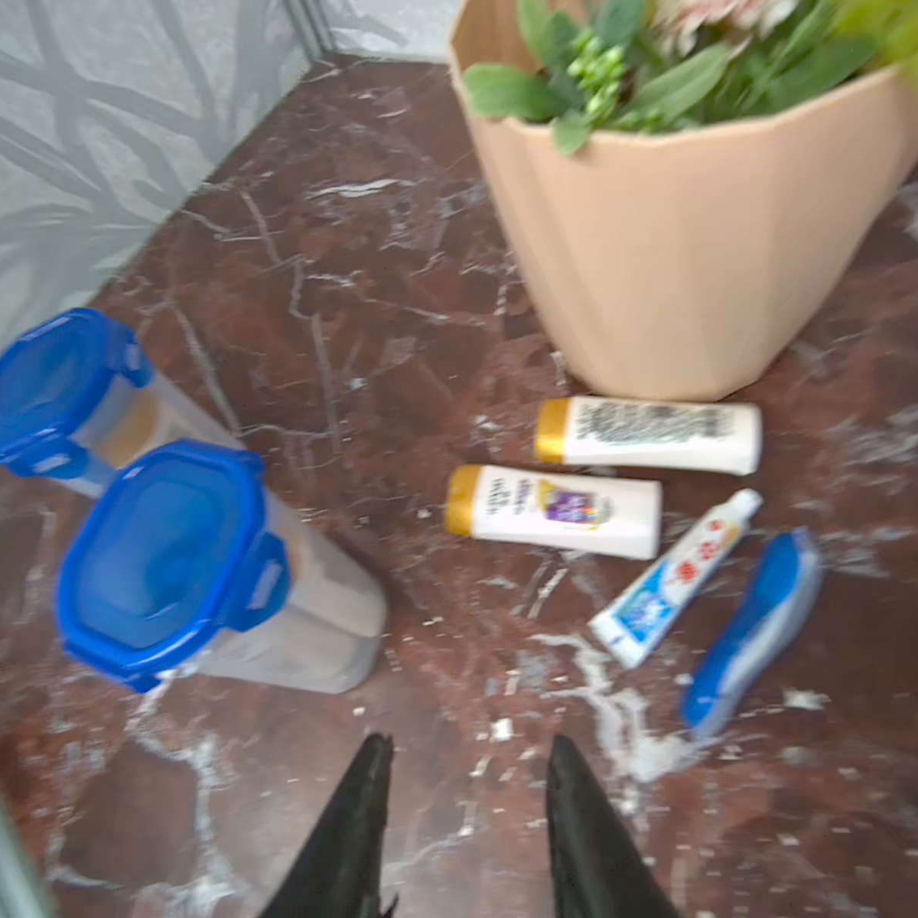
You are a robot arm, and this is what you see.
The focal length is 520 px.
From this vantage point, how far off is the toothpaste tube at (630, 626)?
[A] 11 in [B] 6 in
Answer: [A]
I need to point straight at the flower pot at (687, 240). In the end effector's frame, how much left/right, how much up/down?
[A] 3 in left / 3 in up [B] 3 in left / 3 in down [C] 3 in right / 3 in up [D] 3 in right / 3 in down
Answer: [C]
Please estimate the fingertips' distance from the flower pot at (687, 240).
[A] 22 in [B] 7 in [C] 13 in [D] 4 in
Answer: [B]
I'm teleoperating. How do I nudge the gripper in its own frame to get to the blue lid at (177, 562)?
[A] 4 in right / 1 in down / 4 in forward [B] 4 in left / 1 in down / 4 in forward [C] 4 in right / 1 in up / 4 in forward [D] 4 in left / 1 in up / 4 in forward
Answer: [B]
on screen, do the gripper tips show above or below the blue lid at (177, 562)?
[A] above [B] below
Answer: [B]
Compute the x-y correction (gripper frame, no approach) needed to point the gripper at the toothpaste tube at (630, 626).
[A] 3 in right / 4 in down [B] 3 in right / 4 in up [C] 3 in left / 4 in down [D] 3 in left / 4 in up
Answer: [A]
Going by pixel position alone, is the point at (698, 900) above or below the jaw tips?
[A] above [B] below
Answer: [B]
